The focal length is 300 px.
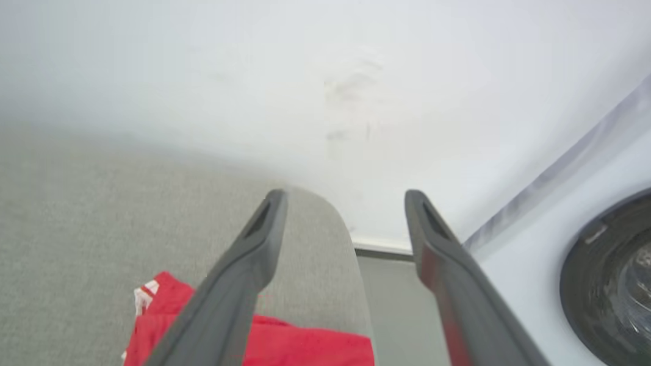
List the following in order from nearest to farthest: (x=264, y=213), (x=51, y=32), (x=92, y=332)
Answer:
(x=264, y=213) → (x=92, y=332) → (x=51, y=32)

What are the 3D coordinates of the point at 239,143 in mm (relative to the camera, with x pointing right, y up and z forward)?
(-151, 70, 530)

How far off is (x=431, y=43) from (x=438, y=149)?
8.27 inches

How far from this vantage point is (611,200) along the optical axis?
51.7 centimetres

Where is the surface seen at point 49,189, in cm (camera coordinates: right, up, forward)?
(-27.6, -0.6, 30.2)

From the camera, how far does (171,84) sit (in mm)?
454

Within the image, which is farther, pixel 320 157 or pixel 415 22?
pixel 320 157

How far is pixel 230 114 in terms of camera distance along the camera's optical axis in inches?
19.44

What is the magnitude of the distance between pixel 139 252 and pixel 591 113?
2.531 feet

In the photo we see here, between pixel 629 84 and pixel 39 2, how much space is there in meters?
0.924

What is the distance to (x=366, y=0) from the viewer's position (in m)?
0.402

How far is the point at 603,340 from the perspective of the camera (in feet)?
2.109

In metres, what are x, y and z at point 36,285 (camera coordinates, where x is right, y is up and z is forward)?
(-0.227, -0.081, 0.236)

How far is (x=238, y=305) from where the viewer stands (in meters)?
0.069

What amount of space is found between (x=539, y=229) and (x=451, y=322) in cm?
68.8

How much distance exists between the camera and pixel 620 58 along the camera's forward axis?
18.75 inches

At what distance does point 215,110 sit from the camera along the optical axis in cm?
48.6

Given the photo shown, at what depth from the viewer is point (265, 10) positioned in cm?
40.1

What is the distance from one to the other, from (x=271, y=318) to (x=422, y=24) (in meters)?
0.435

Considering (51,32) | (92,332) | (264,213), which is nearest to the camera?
(264,213)

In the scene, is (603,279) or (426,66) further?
(603,279)

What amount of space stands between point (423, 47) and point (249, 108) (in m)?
0.292

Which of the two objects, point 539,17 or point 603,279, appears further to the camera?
point 603,279
